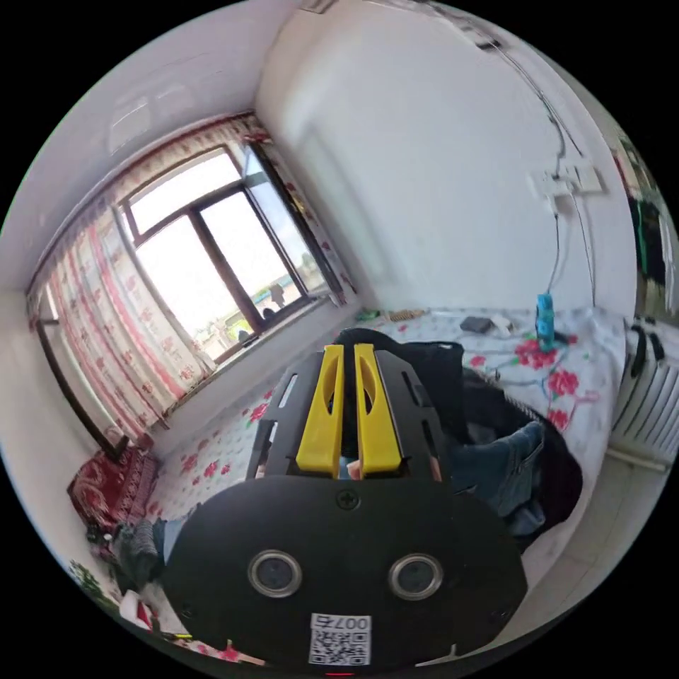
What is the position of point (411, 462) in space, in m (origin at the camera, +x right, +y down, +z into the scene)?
(0.025, 0.039, 0.058)

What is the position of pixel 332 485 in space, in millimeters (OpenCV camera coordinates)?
(-2, 39, 48)

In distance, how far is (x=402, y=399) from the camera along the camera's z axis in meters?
0.08

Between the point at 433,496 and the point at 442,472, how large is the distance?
0.01 meters

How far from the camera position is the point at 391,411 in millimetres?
75

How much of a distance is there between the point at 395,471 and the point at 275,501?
4.0 centimetres

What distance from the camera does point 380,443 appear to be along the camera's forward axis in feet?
0.21

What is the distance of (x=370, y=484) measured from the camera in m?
0.05

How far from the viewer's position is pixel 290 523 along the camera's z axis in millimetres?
39

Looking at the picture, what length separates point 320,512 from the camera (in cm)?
4.2

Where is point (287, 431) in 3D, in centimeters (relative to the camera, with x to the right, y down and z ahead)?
(-1.9, 3.2, 6.9)

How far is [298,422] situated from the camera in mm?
72

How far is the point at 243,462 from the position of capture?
1.11 meters

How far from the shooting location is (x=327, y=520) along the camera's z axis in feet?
0.13

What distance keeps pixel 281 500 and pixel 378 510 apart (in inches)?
1.04

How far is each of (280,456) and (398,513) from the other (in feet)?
0.14
